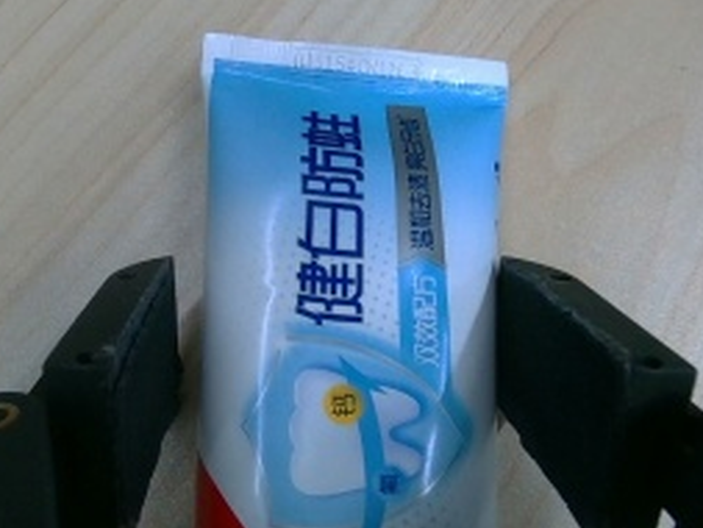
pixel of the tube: (348, 273)
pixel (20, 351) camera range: 10.7 cm
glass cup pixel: Not visible
